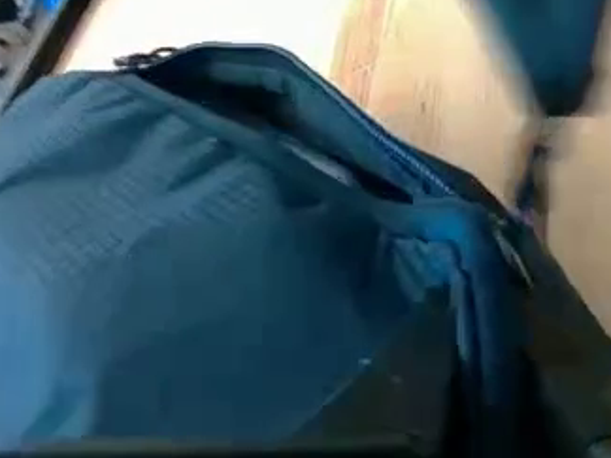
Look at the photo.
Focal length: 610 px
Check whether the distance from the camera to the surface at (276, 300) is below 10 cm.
nope

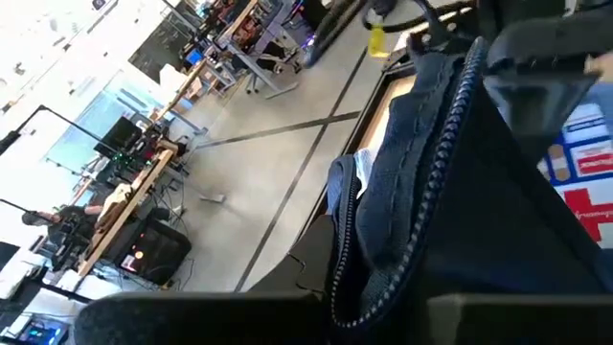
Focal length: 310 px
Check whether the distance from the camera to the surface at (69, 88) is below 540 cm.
yep

